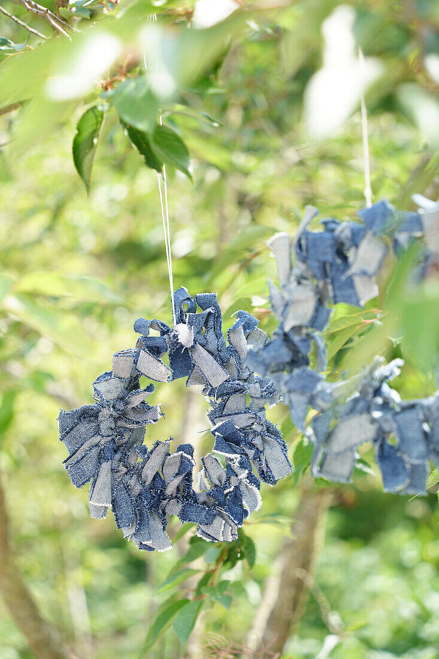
measured depth of the green leaf near <67, 287> (m) = 0.729
measured depth of pixel <122, 513> (m) = 0.685
measured depth of the denim fabric wreath near <160, 467> (m) = 0.724
measured depth of pixel <147, 528> (m) = 0.700
measured depth of pixel <191, 39> (m) = 0.487
